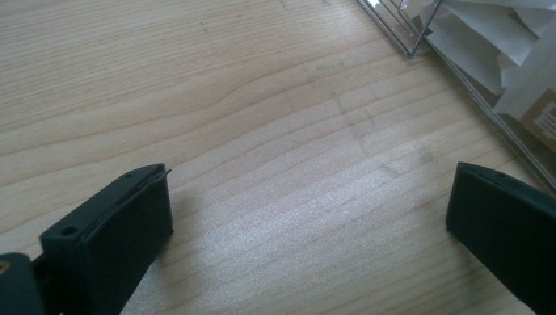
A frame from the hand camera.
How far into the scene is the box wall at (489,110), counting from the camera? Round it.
12 cm.
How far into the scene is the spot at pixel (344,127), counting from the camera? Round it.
12 cm.
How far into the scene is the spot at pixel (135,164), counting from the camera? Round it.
12 cm.
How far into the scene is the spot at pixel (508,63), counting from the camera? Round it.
11 cm.
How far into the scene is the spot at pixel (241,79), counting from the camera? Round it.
13 cm.
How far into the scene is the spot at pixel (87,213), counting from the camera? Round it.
6 cm.
